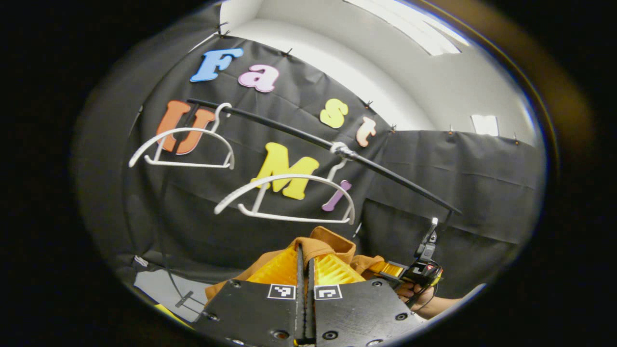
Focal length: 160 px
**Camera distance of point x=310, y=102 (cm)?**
81.4 cm, roughly.

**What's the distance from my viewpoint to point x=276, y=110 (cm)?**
Looks like 74.8 cm.

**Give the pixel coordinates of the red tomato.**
I can't see the red tomato here.

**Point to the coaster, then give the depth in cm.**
I can't spot any coaster.

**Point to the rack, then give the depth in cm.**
x=279, y=125, 29.4 cm

